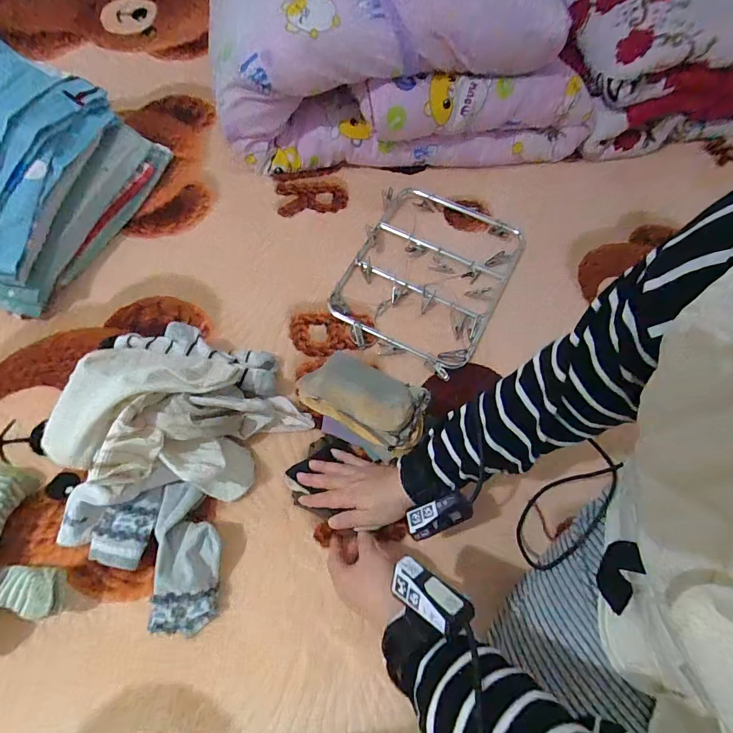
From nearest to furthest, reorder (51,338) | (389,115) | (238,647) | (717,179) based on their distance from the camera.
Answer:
(238,647), (51,338), (389,115), (717,179)

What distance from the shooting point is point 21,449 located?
1.818ft

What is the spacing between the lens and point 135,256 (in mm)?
706

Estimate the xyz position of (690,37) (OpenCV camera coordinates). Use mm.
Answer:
(598, -607, 756)

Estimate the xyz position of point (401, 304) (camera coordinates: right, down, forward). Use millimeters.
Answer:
(61, -107, 709)

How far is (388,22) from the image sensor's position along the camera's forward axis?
2.224ft

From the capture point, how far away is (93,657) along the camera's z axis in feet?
1.491

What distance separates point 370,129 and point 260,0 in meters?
0.282

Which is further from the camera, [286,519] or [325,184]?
[325,184]

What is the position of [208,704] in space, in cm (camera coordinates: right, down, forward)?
(-16.9, 36.1, 43.8)

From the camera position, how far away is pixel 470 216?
0.781 metres

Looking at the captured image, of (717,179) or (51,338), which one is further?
(717,179)

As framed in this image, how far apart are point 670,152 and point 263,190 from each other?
892mm

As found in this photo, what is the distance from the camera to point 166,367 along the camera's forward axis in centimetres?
50.6

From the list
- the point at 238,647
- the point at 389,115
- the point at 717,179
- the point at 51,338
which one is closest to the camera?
the point at 238,647

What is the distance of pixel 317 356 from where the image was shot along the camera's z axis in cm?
65.5

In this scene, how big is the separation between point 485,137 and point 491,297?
1.227ft

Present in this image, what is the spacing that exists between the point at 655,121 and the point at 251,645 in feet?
3.880

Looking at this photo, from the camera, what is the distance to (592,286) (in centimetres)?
75.2

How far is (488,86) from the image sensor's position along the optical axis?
2.585 ft

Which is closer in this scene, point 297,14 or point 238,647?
point 238,647

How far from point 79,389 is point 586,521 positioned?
0.601m

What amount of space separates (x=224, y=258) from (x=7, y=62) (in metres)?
0.398
